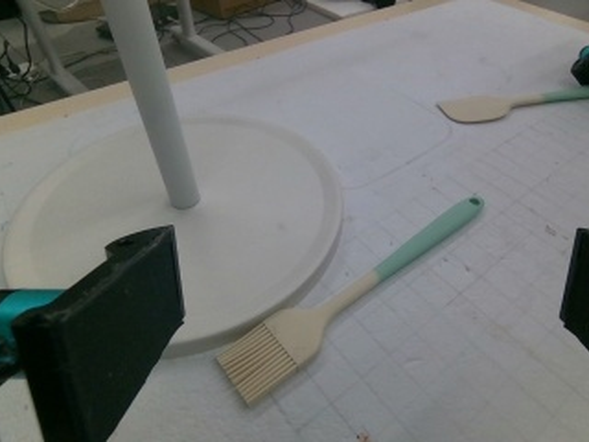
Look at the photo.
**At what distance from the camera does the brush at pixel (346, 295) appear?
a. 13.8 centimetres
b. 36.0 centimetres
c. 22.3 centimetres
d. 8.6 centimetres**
c.

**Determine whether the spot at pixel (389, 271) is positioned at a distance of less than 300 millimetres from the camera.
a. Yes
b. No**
a.

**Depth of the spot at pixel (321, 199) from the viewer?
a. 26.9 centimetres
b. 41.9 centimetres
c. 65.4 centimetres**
a.

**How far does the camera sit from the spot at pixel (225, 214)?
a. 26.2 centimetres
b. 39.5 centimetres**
a.

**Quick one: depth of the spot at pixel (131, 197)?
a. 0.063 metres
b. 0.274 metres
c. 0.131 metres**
b.

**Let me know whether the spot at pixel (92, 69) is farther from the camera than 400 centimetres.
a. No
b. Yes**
a.

